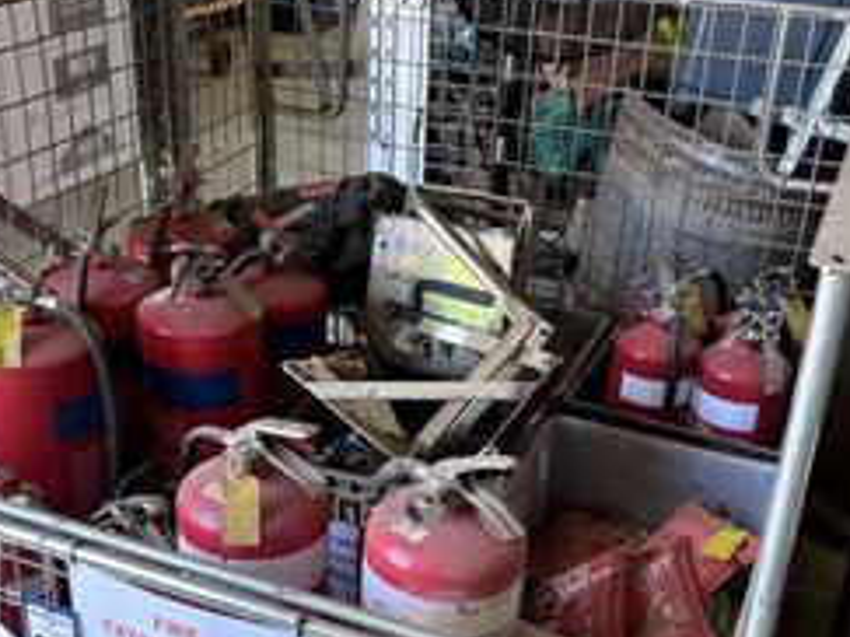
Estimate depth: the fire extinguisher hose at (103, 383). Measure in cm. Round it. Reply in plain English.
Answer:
The depth of the fire extinguisher hose at (103, 383) is 186 cm.
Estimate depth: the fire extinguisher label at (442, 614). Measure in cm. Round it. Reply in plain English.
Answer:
The depth of the fire extinguisher label at (442, 614) is 152 cm.
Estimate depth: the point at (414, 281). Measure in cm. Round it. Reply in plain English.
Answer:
The depth of the point at (414, 281) is 209 cm.
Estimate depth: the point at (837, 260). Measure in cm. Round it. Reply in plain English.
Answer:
The depth of the point at (837, 260) is 119 cm.
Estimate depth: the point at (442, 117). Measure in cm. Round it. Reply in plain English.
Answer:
The depth of the point at (442, 117) is 257 cm.
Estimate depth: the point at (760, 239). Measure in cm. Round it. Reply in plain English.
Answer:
The depth of the point at (760, 239) is 233 cm.
